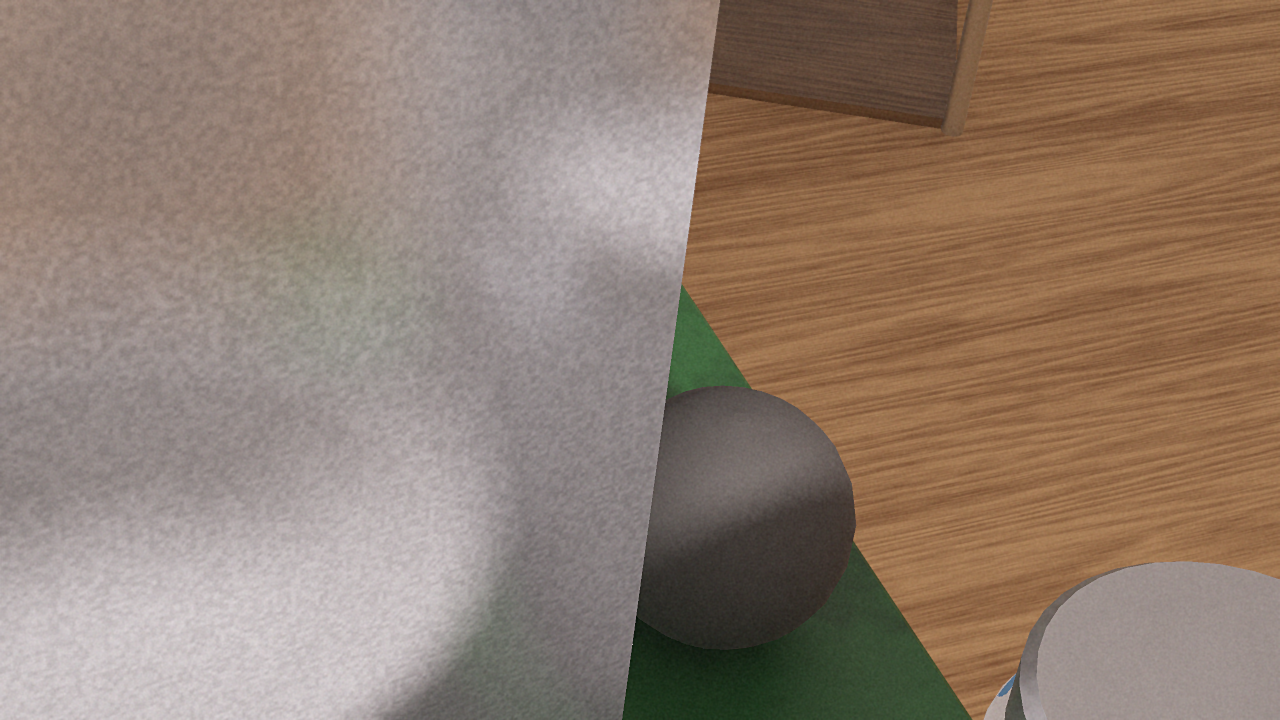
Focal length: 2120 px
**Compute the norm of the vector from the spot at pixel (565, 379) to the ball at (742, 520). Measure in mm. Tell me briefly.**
128 mm or so.

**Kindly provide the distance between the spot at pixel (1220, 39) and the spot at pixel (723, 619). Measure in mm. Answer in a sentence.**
My estimate is 1883 mm.

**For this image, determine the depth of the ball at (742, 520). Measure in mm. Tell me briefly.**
Around 414 mm.

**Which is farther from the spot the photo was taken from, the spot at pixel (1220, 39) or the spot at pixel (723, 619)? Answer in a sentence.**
It's the spot at pixel (1220, 39).

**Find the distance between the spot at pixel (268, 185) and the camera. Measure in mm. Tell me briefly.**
Estimated at 246 mm.

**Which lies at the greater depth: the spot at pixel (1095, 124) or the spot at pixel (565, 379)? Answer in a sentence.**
The spot at pixel (1095, 124) is more distant.

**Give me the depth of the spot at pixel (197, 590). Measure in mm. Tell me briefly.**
280 mm, roughly.

